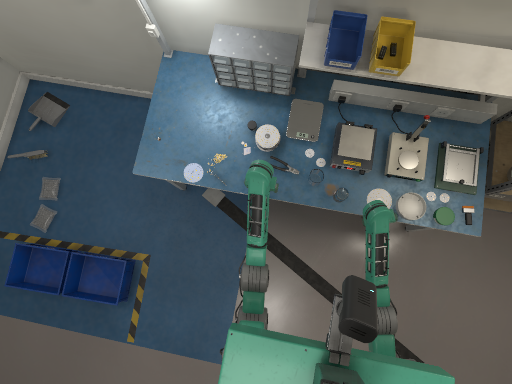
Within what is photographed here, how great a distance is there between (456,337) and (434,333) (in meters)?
0.146

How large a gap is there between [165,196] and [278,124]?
117.0cm

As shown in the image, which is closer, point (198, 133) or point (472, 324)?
point (198, 133)

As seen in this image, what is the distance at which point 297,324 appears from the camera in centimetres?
230.9

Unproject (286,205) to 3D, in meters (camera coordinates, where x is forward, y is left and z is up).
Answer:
(2.451, -0.227, -0.100)

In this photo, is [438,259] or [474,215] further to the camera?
[438,259]

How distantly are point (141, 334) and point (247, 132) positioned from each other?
5.414 feet

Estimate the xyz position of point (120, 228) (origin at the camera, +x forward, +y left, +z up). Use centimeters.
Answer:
(248.4, 102.2, -27.5)

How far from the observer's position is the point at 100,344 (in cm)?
235.3

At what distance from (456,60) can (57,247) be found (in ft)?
8.955

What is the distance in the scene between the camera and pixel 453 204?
1647 mm

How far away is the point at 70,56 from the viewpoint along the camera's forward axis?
2216 millimetres

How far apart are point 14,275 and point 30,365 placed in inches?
25.73

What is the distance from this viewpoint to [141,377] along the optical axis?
230.2cm

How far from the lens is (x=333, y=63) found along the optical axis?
1.298 m

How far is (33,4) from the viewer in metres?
1.710

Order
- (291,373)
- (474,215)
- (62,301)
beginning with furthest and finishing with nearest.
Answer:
(62,301) → (474,215) → (291,373)

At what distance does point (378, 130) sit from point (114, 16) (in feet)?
4.857

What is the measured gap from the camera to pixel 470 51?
131.3cm

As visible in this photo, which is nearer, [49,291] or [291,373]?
[291,373]

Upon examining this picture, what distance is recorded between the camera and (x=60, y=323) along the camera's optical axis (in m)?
2.391

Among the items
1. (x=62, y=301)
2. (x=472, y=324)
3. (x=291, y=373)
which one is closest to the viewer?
(x=291, y=373)

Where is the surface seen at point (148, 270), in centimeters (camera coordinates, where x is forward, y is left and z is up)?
(242.2, 79.1, -57.7)
